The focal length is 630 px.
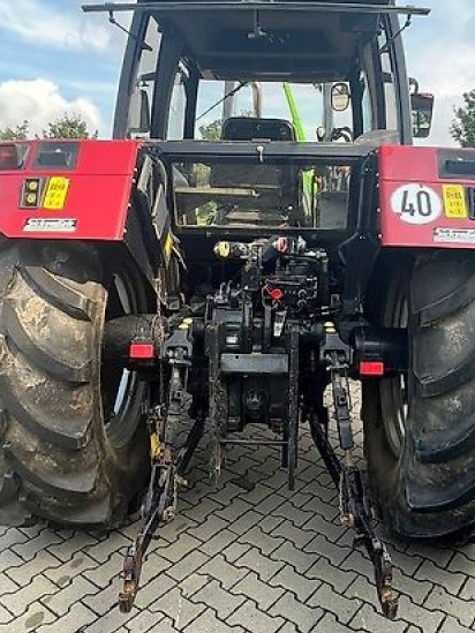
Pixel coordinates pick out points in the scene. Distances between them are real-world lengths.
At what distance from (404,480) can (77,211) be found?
1653 mm

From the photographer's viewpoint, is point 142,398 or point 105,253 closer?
point 105,253

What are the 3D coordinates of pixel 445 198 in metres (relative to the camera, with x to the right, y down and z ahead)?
(0.77, -0.43, 2.26)

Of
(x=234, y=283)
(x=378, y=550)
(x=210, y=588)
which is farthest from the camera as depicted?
(x=234, y=283)

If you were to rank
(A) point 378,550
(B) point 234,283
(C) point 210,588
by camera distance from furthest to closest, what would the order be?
(B) point 234,283 > (C) point 210,588 > (A) point 378,550

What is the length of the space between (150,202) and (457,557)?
6.95ft

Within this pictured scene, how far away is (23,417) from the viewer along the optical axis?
237cm

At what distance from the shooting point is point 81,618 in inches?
98.3

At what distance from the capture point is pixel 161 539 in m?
3.03

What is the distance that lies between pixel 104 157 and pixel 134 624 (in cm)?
180

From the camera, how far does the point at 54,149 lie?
2492 millimetres

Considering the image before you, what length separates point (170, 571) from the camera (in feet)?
9.12

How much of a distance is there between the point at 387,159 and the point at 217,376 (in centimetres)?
111

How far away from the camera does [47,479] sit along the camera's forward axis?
8.02 ft

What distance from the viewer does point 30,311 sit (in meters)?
2.38

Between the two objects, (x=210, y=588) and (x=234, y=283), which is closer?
(x=210, y=588)

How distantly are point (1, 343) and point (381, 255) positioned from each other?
1.64 m

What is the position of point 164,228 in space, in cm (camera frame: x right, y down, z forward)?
(-36, -44, 310)

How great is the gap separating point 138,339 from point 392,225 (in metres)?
1.17

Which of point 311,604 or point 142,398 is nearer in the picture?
point 311,604

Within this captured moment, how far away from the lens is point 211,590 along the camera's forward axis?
8.68 feet

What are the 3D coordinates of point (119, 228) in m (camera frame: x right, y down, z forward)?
(-0.43, -0.32, 2.31)

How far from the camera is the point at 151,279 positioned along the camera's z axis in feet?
9.70
